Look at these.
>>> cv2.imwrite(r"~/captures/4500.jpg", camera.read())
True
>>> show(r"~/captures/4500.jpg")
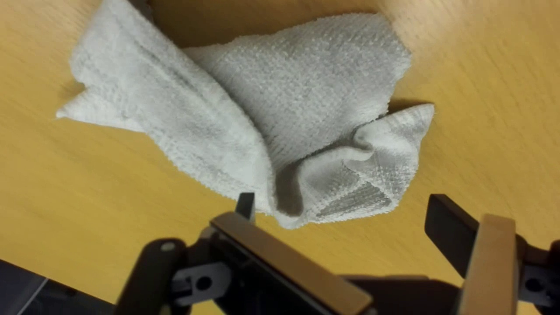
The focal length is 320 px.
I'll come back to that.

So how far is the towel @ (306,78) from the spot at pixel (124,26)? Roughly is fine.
10 cm.
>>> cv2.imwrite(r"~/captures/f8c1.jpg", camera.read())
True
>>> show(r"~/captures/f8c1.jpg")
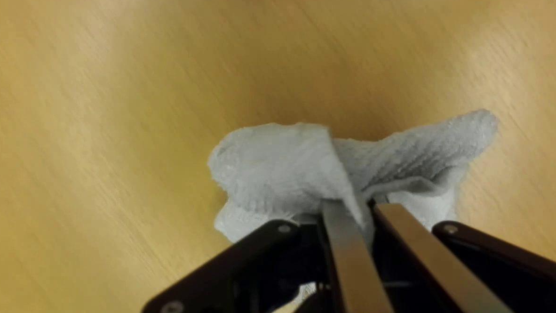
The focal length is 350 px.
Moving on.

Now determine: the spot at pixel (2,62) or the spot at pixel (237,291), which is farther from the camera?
The spot at pixel (2,62).
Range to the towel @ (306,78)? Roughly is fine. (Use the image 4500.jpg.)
19 cm.
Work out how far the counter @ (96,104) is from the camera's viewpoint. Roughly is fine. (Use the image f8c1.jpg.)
34 cm.
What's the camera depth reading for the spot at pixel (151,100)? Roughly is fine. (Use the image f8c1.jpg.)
33 cm.
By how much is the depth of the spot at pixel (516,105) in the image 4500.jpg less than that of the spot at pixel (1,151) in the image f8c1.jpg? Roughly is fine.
11 cm.
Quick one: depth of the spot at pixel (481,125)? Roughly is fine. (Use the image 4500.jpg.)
26 cm.
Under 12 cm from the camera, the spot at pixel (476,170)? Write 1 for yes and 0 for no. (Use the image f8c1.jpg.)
0
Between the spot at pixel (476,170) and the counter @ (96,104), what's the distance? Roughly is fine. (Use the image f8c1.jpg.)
35 cm.
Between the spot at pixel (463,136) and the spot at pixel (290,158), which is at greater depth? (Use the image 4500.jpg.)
The spot at pixel (463,136).
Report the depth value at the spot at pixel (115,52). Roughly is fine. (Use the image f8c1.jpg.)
33 cm.
